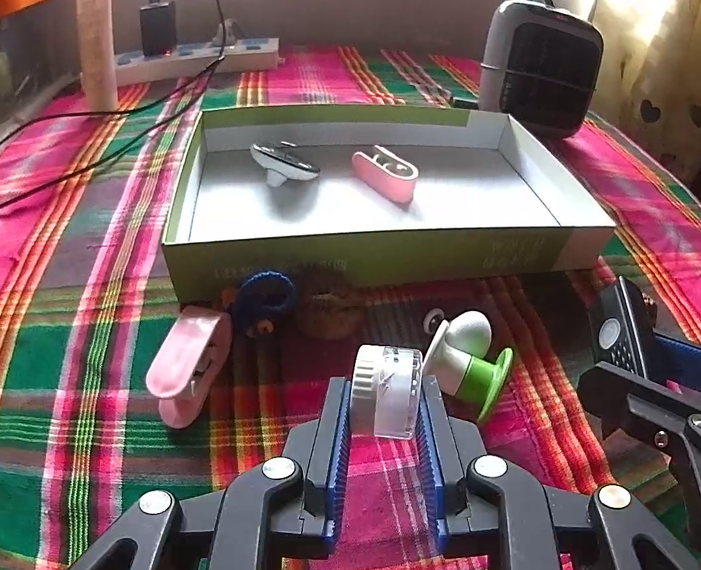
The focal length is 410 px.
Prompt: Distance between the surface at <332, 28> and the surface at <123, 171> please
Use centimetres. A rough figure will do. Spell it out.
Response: forty-four centimetres

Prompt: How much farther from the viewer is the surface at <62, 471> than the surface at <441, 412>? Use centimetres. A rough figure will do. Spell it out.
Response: two centimetres

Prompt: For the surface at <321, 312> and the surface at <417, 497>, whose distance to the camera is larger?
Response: the surface at <321, 312>

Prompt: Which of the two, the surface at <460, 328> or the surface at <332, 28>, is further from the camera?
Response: the surface at <332, 28>

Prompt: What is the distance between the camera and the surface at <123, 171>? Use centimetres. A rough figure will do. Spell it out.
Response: twenty-six centimetres

